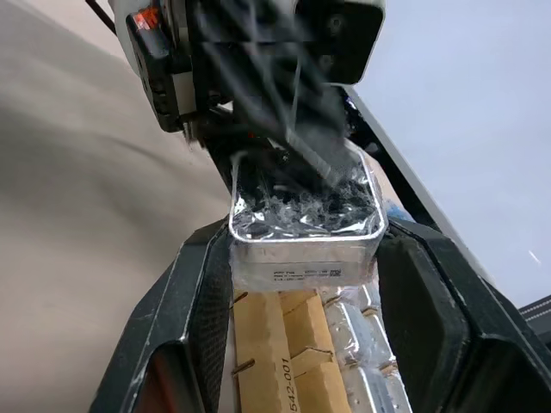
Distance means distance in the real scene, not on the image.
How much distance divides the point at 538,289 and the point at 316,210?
2.644 feet

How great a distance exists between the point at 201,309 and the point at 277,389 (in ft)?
0.452

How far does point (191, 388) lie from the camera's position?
62mm

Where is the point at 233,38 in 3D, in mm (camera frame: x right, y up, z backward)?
(-10, 45, -90)

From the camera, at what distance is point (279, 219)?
9.2cm

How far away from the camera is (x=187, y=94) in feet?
0.438

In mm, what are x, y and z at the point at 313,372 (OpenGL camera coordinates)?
(27, -102, -206)

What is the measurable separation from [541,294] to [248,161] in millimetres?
810

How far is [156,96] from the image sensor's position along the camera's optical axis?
13.5 cm

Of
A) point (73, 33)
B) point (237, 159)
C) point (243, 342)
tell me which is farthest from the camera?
point (73, 33)

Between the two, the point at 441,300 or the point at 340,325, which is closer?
the point at 441,300

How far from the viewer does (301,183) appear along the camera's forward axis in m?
0.099

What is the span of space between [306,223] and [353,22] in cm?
9.4

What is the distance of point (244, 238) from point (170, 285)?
26 millimetres

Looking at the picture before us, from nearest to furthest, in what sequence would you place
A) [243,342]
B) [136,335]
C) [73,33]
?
[136,335] < [243,342] < [73,33]

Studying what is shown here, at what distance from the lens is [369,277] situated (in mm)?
96

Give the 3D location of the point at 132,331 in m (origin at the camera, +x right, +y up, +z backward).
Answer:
(-0.025, -0.023, -0.061)

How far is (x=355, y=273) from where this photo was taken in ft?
0.312

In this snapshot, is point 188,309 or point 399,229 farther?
point 399,229

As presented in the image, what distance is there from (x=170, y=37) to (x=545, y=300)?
2.742 feet

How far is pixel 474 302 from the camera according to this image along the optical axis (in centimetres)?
6.0

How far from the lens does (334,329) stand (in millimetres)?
228

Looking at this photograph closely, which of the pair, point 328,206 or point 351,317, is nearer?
point 328,206
